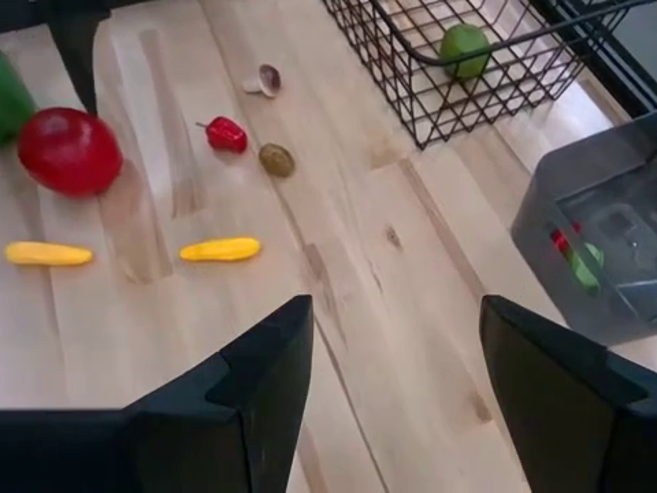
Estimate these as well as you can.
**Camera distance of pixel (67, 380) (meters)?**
0.32

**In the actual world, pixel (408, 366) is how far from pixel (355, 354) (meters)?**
0.04

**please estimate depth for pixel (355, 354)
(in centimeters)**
32

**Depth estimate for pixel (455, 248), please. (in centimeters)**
36

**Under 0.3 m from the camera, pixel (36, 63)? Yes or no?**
No.

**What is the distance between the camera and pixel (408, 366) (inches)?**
13

